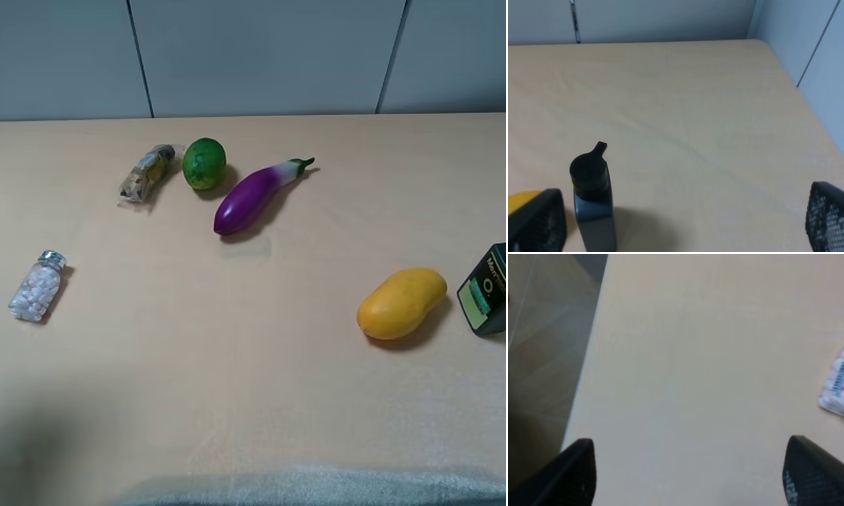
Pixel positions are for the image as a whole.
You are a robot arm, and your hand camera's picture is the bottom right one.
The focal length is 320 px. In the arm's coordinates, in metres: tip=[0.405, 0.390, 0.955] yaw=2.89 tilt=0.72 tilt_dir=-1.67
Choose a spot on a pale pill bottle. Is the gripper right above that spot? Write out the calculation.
Pale pill bottle: pixel (834, 388)
Spot straight below the gripper: (709, 473)
Gap right in the image ≈ 0.120 m
Gap up in the image ≈ 0.074 m
Image right, in the arm's axes = (cos(yaw), sin(yaw)) = (cos(2.89), sin(2.89)) = (-0.969, 0.249)
Image up, in the arm's axes = (-sin(yaw), cos(yaw)) = (-0.249, -0.969)
Move = gap right × image right + gap up × image up = 0.120 × (-0.969, 0.249) + 0.074 × (-0.249, -0.969) = (-0.135, -0.042) m
New position = tip + move = (0.405, 0.390) + (-0.135, -0.042) = (0.270, 0.348) m
Length of the move = √((-0.135)² + (-0.042)²) = 0.141 m
Lined up (within 0.02 m)? 0.141 ≥ 0.02, so no
